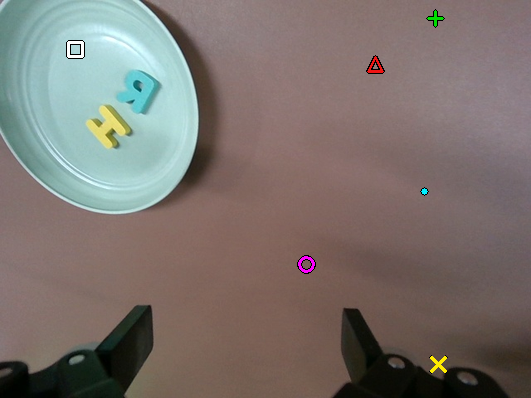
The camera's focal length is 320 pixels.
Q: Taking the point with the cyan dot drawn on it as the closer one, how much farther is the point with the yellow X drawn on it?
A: 7.0 cm.
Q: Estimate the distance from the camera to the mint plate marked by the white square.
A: 28.4 cm.
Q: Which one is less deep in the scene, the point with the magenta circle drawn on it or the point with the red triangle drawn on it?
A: The point with the red triangle drawn on it.
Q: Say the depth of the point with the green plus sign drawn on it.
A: 24.1 cm.
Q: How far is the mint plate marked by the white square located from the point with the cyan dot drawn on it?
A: 33.8 cm.
